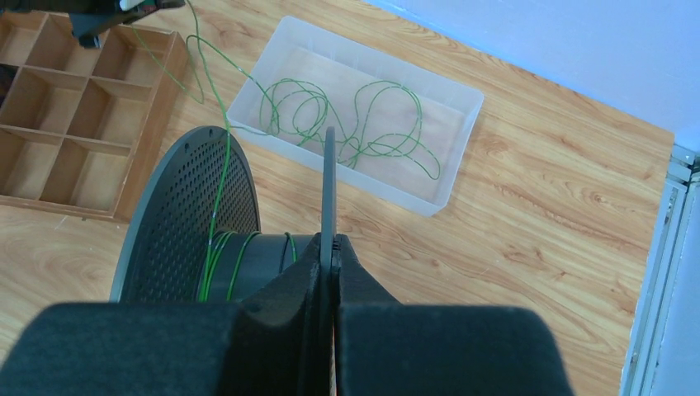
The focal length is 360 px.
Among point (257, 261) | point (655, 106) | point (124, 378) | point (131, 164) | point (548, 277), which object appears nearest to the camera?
point (124, 378)

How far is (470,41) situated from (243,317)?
23.83 inches

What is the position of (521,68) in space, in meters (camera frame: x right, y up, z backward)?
(0.270, 0.198, -0.546)

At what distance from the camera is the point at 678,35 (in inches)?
16.21

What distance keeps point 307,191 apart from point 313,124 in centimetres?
9.6

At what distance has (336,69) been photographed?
0.523 meters

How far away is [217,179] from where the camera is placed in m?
0.175

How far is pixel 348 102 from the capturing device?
1.670ft

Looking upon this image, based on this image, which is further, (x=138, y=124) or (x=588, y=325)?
(x=138, y=124)

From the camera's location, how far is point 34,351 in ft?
0.102

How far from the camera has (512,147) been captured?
0.508m

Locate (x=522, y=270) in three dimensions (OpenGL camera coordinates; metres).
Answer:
(0.230, -0.097, -0.461)

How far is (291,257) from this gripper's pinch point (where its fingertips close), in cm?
3.7

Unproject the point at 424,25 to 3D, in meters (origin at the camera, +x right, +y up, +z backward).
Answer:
(0.122, 0.268, -0.555)

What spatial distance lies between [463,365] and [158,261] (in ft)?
0.408

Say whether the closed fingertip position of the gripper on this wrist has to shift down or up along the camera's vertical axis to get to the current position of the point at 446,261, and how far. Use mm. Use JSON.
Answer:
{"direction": "down", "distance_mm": 66}

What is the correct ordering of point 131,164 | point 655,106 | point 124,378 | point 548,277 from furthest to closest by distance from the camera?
point 655,106
point 548,277
point 131,164
point 124,378

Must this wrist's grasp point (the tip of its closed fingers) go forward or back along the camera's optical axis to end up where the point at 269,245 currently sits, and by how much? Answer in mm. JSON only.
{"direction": "forward", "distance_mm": 31}

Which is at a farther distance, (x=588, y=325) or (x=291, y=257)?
(x=588, y=325)

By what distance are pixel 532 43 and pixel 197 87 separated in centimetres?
48.4

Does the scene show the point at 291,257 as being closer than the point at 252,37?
Yes

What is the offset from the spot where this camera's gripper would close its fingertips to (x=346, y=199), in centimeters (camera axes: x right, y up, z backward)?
(0.5, 1.5, -32.5)

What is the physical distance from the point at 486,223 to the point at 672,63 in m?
0.302

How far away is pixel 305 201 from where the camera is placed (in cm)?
47.0

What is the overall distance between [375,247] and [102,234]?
346mm

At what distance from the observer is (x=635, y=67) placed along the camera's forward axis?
465 millimetres

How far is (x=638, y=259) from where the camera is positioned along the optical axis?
47.3cm
